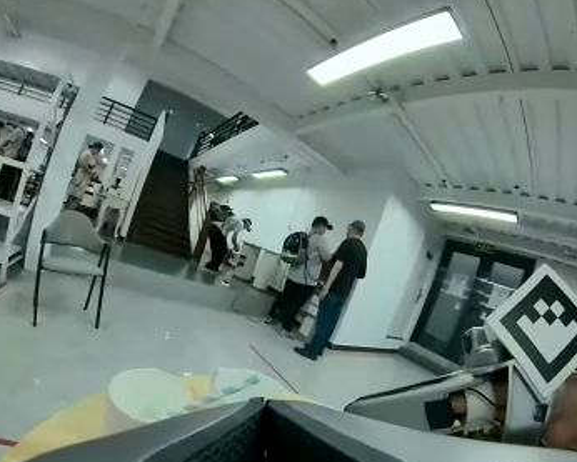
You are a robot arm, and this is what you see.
By my estimate, pixel (219,339) is 2.31 m from the camera.
Checking pixel (406,339) against pixel (476,399), the farther from the camera turns out to be pixel (406,339).
When pixel (329,266) and pixel (416,332) are compared by camera distance, the farther is pixel (416,332).
Pixel (306,219) lies at roughly 4.70 m from the camera.
